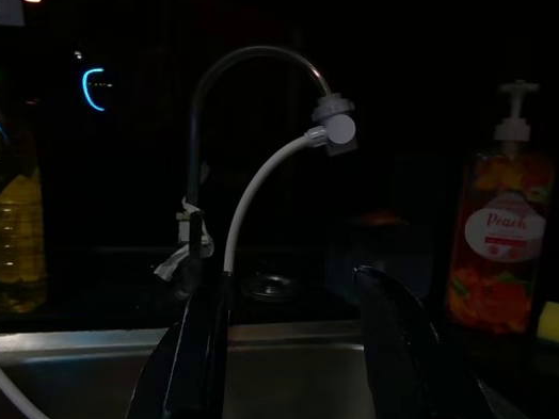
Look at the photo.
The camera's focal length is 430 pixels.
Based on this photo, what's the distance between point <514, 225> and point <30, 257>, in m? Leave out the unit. 0.529
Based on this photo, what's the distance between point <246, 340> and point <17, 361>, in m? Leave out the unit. 0.240
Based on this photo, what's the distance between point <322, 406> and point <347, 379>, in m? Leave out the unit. 0.046
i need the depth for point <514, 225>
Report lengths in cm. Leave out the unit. 46.7
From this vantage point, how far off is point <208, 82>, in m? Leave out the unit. 0.469
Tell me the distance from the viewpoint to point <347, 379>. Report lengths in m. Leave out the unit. 0.498
